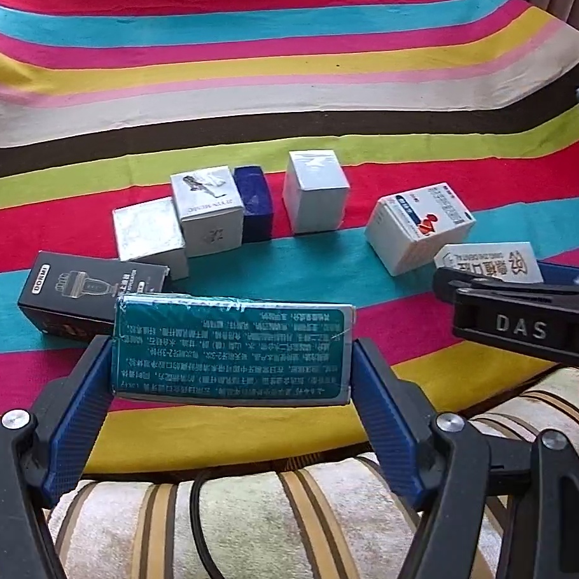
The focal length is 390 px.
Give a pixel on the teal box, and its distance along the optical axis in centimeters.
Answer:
(232, 351), 10 centimeters
